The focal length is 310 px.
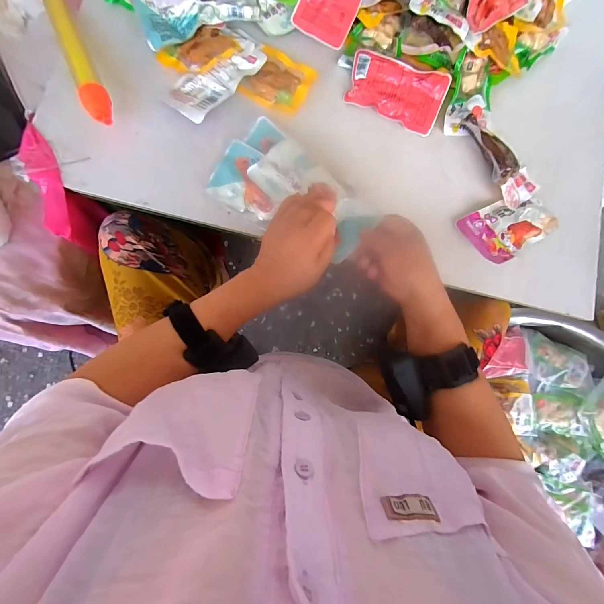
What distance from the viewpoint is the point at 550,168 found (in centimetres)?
47.1

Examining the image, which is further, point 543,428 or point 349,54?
point 543,428

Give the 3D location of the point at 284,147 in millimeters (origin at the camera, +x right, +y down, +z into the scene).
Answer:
(-22, -192, 387)

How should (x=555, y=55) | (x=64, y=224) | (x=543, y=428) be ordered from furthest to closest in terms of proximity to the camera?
(x=543, y=428) → (x=555, y=55) → (x=64, y=224)

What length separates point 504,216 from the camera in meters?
0.431

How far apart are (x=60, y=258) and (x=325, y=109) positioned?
43.0 centimetres

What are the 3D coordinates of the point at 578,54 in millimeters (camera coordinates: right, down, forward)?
(431, -386, 485)

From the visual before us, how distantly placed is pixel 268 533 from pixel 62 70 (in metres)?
0.581

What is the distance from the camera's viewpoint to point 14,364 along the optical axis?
796mm

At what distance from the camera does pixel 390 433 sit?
242mm

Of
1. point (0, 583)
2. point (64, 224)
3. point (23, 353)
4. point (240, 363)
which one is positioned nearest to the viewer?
point (0, 583)

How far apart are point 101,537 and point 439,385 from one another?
28.2 centimetres

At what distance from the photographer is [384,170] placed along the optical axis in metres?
0.446

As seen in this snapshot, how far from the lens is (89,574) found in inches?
5.13

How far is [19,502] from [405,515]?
7.89 inches

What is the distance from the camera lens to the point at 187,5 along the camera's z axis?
0.401 m

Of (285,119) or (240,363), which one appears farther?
(285,119)

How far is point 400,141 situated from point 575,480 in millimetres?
825

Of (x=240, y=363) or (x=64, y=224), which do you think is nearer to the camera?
(x=240, y=363)

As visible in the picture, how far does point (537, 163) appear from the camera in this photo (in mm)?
478

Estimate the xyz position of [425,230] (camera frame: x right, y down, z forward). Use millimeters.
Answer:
(174, -101, 439)

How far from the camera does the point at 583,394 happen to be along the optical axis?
0.721m

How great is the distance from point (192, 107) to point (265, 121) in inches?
3.79
